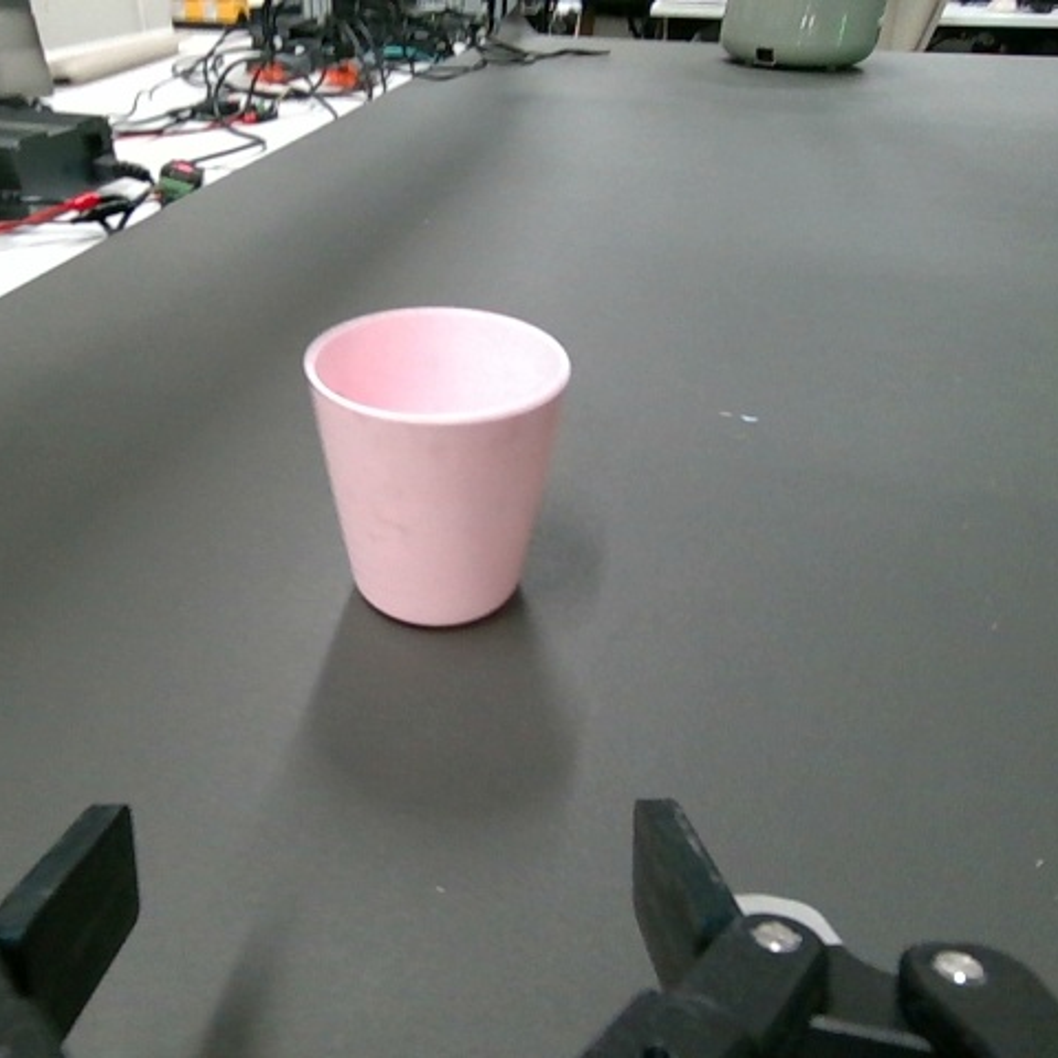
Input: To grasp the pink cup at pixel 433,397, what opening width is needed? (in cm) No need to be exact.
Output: 7 centimetres
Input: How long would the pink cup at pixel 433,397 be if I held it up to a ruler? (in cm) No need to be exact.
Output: 10 centimetres
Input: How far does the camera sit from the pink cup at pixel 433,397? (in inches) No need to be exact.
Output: 11 inches
